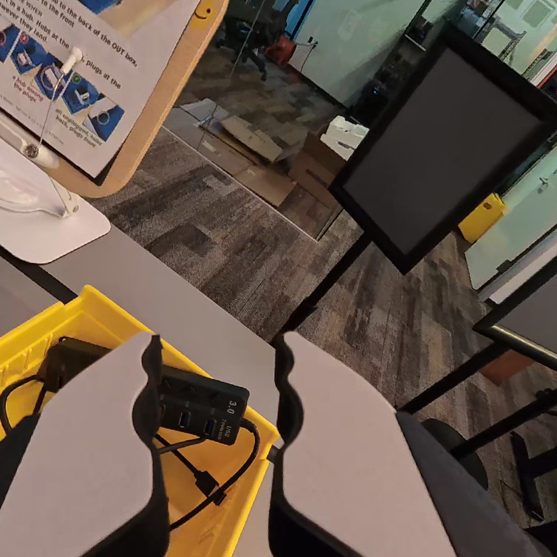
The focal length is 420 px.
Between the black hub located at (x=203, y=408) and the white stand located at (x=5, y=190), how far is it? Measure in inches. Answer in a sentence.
The distance is about 15.6 inches.

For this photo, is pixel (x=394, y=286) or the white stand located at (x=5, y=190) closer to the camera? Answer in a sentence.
The white stand located at (x=5, y=190) is closer.

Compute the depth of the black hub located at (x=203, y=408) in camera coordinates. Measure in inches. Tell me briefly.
Looks like 12.6 inches.

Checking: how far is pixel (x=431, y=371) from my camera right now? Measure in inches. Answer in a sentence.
That's 97.7 inches.

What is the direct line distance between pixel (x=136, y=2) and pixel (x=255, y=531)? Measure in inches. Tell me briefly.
Somewhere around 18.7 inches.

